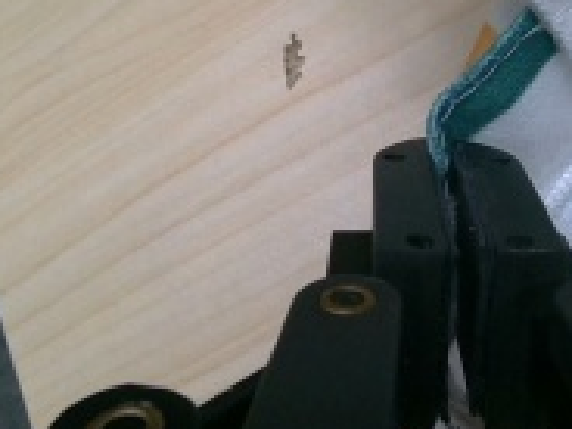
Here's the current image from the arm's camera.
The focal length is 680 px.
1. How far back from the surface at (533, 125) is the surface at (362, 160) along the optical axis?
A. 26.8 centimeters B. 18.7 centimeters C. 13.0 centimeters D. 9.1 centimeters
D
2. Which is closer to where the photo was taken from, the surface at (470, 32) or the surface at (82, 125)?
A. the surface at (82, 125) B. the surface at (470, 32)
B
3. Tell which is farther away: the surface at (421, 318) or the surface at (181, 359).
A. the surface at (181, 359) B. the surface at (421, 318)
A
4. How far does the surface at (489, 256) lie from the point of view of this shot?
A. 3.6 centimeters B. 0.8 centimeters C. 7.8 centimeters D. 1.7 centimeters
C
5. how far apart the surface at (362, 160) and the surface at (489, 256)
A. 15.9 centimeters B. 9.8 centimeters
B
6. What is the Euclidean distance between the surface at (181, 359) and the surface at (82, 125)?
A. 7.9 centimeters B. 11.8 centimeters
A
